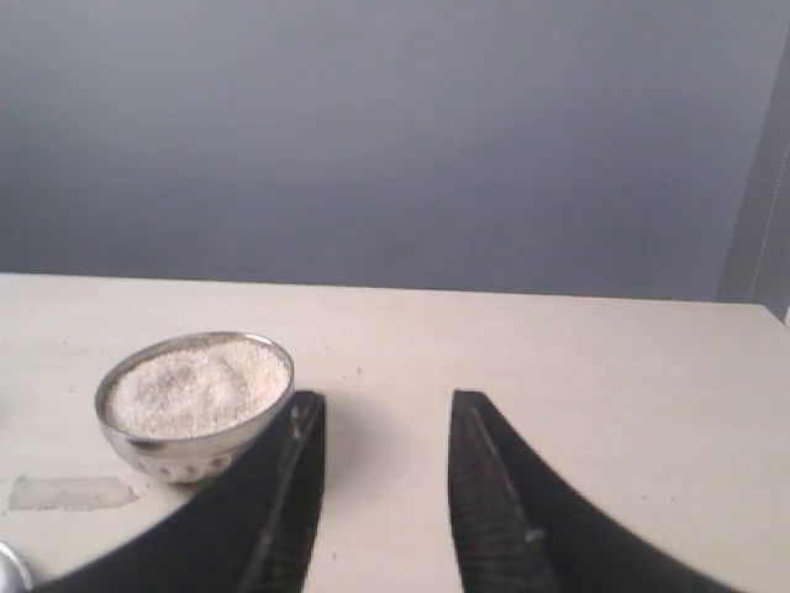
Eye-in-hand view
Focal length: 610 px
[request] The bowl located at [190, 460], left of the hand or right of it?
[reply] left
[request] Robot, how far forward along the gripper's pointing direction is the bowl located at [190, 460] from your fingertips? Round it.
[reply] 23 cm
[request] vertical offset of the bowl located at [190, 460] from the tool axis in the tool frame? Round it.
[reply] down: 18 cm
